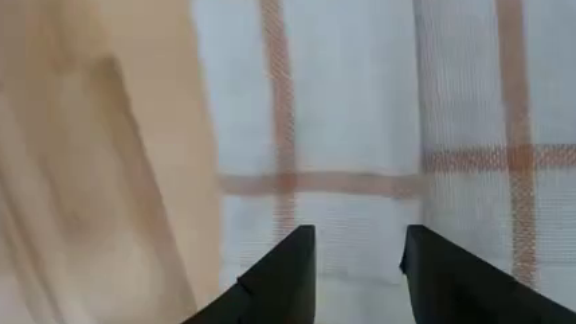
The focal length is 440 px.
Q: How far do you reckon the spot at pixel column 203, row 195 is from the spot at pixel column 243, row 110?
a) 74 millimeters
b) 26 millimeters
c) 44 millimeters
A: c
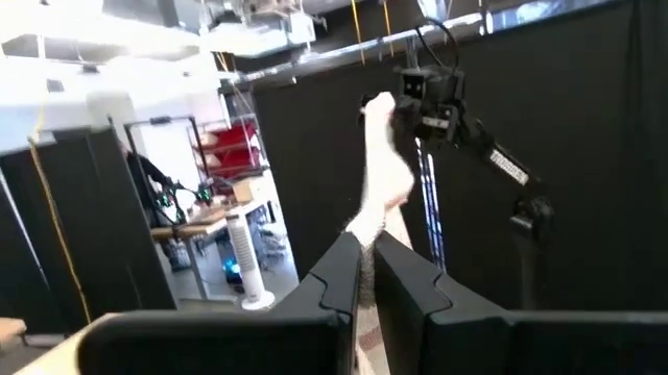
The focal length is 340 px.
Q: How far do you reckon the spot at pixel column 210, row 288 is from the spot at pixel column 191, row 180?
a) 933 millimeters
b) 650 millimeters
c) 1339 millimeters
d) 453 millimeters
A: c
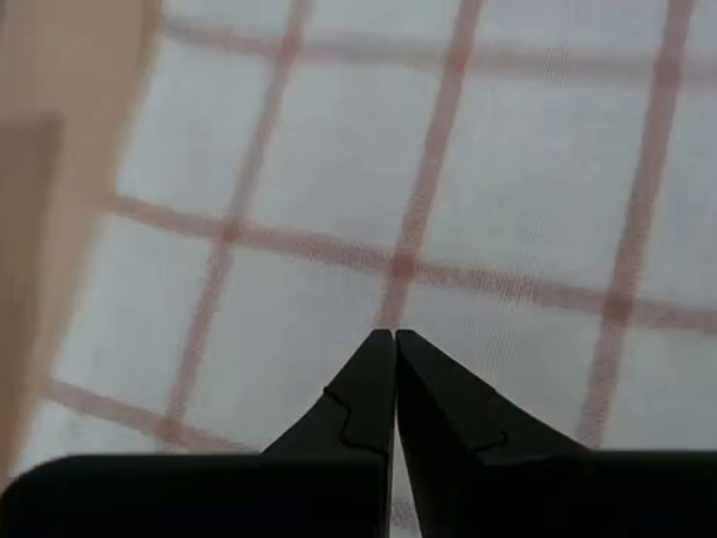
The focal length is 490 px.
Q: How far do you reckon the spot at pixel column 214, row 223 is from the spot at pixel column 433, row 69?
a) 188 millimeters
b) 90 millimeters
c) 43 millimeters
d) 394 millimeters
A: b
